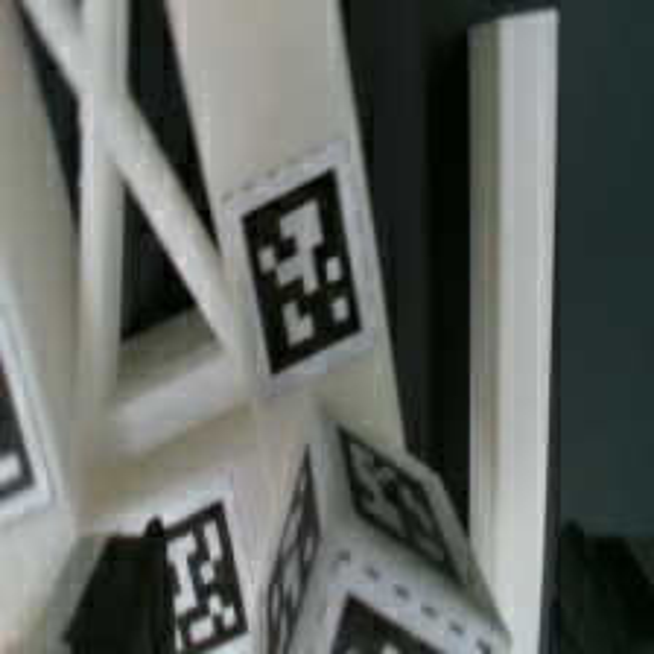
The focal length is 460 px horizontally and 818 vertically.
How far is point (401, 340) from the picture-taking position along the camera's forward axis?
0.204 meters

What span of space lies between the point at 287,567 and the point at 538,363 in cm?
13.0

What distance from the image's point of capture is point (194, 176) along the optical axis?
0.186 metres

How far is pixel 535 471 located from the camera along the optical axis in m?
0.186

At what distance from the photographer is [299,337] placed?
0.318 ft

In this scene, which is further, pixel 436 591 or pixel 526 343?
pixel 526 343

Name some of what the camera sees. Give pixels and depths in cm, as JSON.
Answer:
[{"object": "tag", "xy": [302, 264], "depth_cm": 9.5}]

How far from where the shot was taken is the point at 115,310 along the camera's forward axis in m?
0.110

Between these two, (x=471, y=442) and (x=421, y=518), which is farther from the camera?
(x=471, y=442)

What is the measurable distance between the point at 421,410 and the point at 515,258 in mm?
60

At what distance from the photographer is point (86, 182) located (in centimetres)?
9.9

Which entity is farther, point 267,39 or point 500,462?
point 500,462

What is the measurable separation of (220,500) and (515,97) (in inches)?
4.97

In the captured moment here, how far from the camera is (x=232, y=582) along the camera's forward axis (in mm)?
105

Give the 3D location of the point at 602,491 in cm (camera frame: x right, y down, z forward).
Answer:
(13.1, 4.6, 22.3)

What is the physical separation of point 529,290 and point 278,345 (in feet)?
0.378

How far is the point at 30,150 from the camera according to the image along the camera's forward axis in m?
0.105

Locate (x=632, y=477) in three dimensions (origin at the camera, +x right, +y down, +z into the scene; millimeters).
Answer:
(145, 42, 223)
